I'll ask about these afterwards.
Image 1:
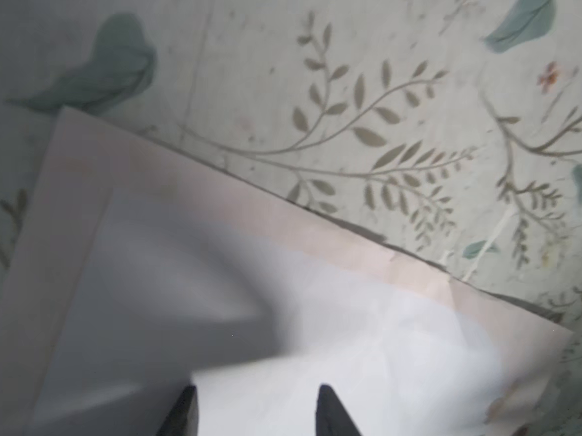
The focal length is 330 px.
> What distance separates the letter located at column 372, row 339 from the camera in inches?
5.1 inches.
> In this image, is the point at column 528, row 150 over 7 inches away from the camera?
No.
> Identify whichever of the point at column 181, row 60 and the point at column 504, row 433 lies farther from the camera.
The point at column 504, row 433.
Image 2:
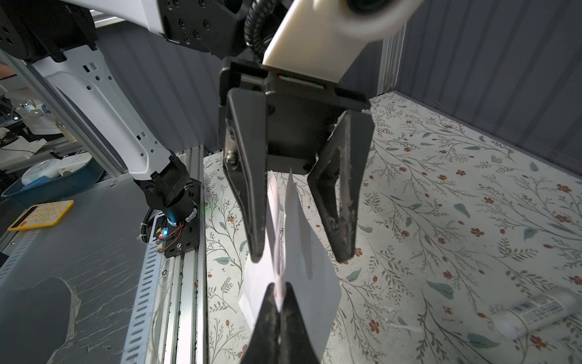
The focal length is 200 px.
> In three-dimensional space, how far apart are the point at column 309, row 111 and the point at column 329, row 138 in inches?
1.1 inches.
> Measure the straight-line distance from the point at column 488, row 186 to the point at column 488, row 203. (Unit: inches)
1.7 inches.
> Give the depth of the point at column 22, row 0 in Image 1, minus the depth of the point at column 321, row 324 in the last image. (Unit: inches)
-3.0 inches.
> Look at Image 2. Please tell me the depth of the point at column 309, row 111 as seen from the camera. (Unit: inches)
5.0 inches.
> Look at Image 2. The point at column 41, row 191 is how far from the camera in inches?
24.1 inches.
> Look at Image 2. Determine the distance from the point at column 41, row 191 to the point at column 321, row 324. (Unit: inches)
35.1 inches.
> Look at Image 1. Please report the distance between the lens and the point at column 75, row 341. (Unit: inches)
3.0 inches.
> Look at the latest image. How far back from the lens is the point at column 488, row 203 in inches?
14.8 inches.
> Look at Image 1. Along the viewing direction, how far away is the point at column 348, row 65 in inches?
3.6 inches.
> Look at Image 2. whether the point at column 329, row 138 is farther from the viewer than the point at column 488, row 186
No.
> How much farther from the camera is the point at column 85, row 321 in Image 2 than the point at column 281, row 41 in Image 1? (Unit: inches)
11.0 inches.
